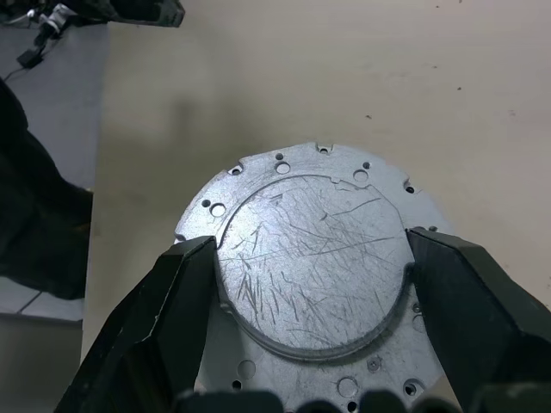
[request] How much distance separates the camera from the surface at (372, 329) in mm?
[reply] 84 mm.
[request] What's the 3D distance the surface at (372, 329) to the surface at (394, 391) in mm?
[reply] 15 mm.
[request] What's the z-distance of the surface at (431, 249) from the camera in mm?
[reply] 84 mm.
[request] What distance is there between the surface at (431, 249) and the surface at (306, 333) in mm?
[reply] 38 mm.
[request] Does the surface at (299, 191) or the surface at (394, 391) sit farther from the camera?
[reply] The surface at (299, 191).
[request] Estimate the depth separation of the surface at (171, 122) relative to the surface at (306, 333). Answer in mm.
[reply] 105 mm.
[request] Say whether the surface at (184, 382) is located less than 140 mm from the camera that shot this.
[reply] Yes.
